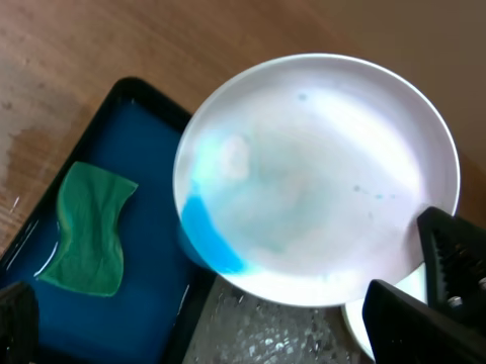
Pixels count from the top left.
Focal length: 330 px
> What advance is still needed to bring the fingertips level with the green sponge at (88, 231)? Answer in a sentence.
Along the gripper's pointing direction, the green sponge at (88, 231) lies ahead of the fingertips by 18.2cm.
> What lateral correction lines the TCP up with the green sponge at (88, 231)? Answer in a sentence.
In the left-right direction, the green sponge at (88, 231) is displaced from the claw by 10.4cm to the left.
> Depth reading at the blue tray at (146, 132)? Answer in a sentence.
Relative to the camera, the blue tray at (146, 132) sits at a depth of 37.2cm.
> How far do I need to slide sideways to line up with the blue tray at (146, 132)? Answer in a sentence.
The TCP must translate sideways to align with the blue tray at (146, 132), by 6.2cm to the left.
